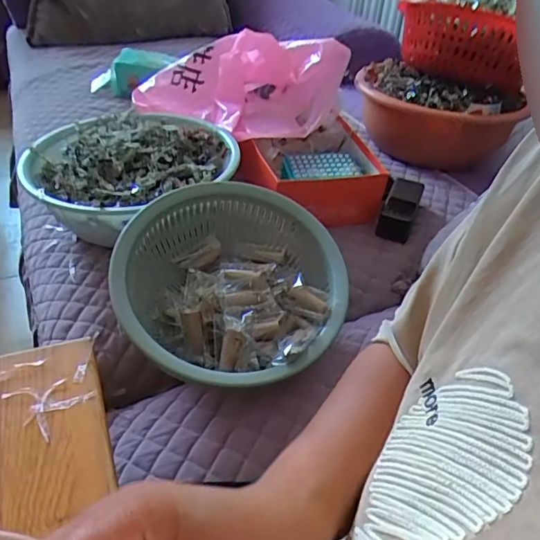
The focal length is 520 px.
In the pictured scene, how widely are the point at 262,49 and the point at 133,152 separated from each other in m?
0.32

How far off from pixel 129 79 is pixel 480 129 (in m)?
0.75

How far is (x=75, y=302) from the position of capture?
2.336 feet

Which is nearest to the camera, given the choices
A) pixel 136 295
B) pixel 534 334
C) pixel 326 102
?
pixel 534 334

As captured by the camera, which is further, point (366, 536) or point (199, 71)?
point (199, 71)

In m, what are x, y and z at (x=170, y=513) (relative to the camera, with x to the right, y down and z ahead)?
(-0.040, 0.099, 0.210)

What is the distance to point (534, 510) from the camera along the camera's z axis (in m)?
0.18

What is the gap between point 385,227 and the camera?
848 mm

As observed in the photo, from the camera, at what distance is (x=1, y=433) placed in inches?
17.71

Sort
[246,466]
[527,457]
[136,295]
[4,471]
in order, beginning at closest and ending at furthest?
[527,457] < [4,471] < [246,466] < [136,295]

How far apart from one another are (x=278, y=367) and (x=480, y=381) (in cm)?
35.1

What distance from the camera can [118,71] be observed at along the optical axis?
1.15 meters

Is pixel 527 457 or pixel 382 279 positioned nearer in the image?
pixel 527 457

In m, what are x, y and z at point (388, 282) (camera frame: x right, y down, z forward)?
(0.180, 0.019, 0.787)

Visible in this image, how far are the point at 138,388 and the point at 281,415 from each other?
191mm

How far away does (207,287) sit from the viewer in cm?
64.9

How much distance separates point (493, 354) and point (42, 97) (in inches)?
49.49

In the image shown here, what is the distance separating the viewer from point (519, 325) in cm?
23.2

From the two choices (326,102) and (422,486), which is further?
(326,102)

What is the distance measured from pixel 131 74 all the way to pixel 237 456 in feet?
3.04

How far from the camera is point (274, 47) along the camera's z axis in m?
0.94

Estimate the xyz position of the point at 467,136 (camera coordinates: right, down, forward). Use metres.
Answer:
(0.377, -0.254, 0.988)

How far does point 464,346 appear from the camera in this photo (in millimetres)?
262
